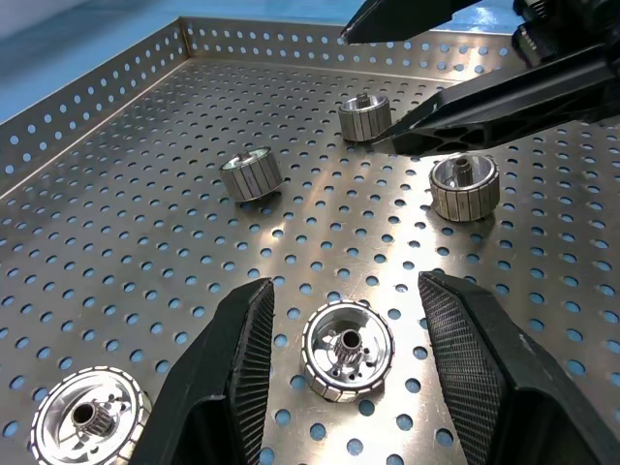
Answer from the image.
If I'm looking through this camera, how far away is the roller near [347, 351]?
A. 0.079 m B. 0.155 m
B
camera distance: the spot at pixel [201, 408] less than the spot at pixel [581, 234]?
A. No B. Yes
B
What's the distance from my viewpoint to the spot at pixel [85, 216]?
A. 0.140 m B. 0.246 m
B
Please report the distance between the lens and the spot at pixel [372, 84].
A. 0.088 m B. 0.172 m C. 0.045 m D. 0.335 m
D
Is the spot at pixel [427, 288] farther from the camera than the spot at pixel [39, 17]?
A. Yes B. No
B
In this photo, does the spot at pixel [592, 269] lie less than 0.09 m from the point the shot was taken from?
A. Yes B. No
B
